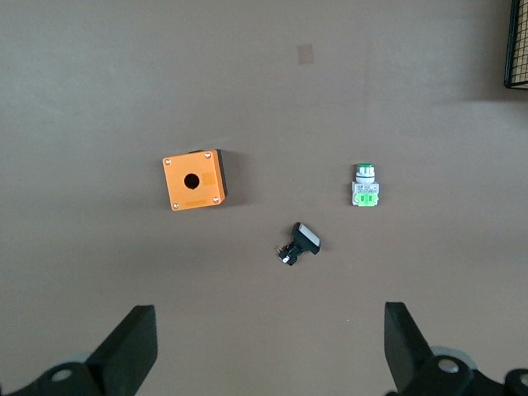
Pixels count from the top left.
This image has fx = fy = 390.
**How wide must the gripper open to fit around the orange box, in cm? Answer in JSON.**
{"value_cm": 8}

